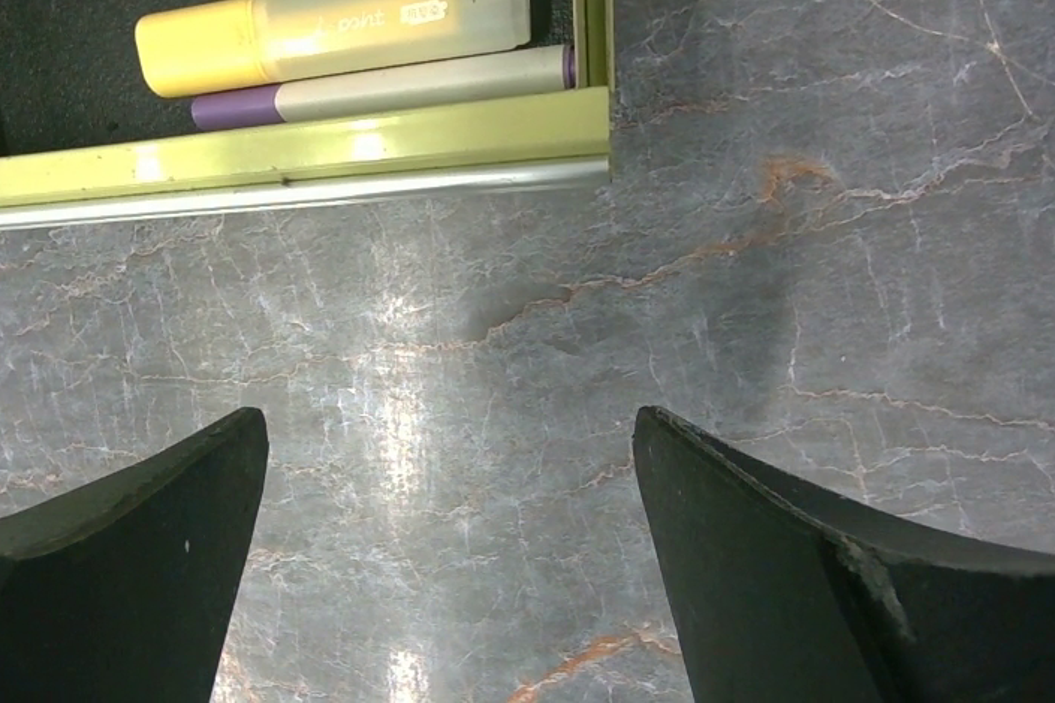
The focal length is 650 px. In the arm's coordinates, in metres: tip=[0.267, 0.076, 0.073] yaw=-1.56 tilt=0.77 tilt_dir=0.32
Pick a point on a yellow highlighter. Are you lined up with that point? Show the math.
Yellow highlighter: pixel (334, 33)
Going straight down, the gripper lands at: (508, 365)
Gap right in the image ≈ -0.043 m
Gap up in the image ≈ 0.097 m
Image right, in the arm's axes = (cos(yaw), sin(yaw)) = (cos(-1.56), sin(-1.56)) = (0.011, -1.000)
Image up, in the arm's axes = (-sin(yaw), cos(yaw)) = (1.000, 0.011)
Move = gap right × image right + gap up × image up = -0.043 × (0.011, -1.000) + 0.097 × (1.000, 0.011) = (0.097, 0.044) m
New position = tip + move = (0.267, 0.076) + (0.097, 0.044) = (0.364, 0.120) m
Distance to move = √(0.097² + 0.044²) = 0.107 m
Lined up (within 0.02 m)? 0.107 ≥ 0.02, so no
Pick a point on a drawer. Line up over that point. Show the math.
Drawer: pixel (214, 157)
Going straight down, the gripper lands at: (508, 365)
Gap right in the image ≈ -0.056 m
Gap up in the image ≈ 0.060 m
Image right, in the arm's axes = (cos(yaw), sin(yaw)) = (cos(-1.56), sin(-1.56)) = (0.011, -1.000)
Image up, in the arm's axes = (-sin(yaw), cos(yaw)) = (1.000, 0.011)
Move = gap right × image right + gap up × image up = -0.056 × (0.011, -1.000) + 0.060 × (1.000, 0.011) = (0.059, 0.057) m
New position = tip + move = (0.267, 0.076) + (0.059, 0.057) = (0.326, 0.133) m
Distance to move = √(0.059² + 0.057²) = 0.082 m
Lined up before moving (within 0.02 m)? 0.082 ≥ 0.02, so no
